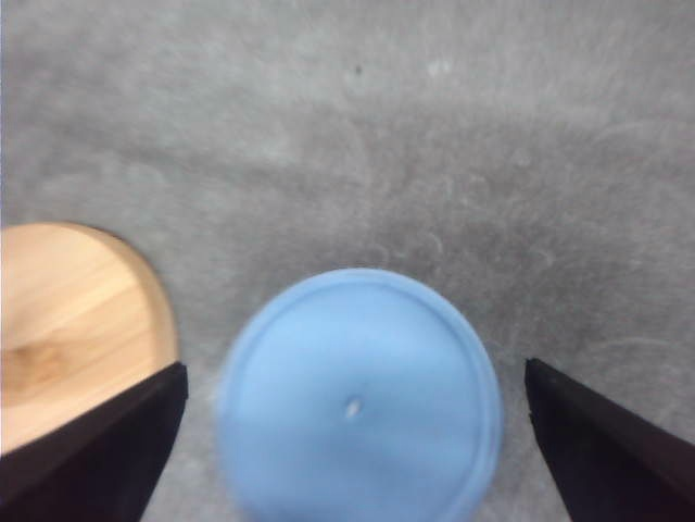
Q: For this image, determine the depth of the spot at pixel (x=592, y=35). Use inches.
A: 9.3 in.
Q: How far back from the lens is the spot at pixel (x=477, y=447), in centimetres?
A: 9.1 cm.
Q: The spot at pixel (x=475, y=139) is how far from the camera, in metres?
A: 0.229 m.
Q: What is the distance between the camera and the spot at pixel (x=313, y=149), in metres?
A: 0.240 m.
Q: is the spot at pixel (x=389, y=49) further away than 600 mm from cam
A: Nope.
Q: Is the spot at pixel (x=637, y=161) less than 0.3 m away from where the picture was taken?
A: Yep.
